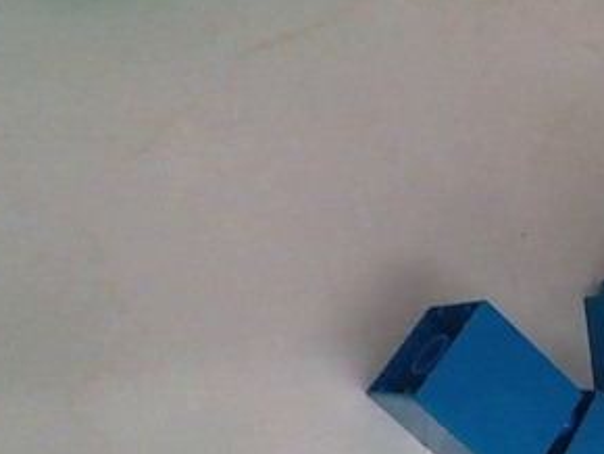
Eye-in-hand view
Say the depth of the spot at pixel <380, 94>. approx. 9.3 inches
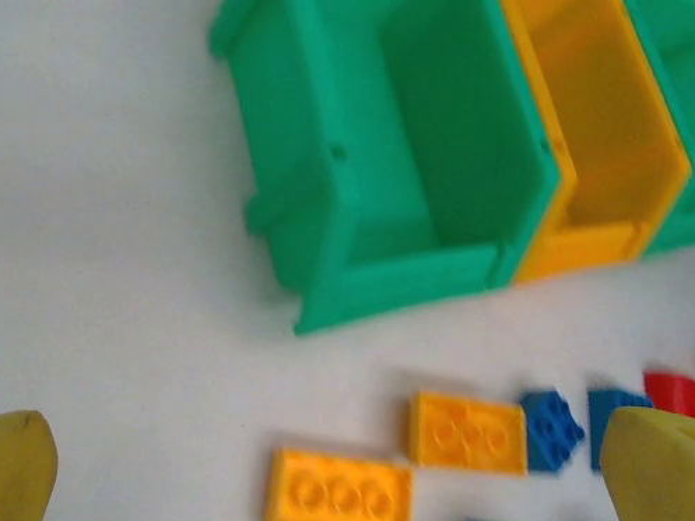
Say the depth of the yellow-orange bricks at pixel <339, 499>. approx. 9.0 inches
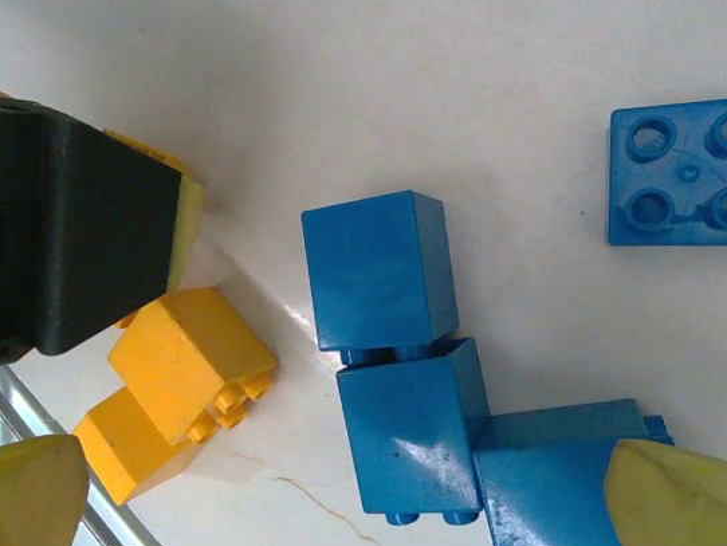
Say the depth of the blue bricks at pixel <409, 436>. approx. 5.2 inches
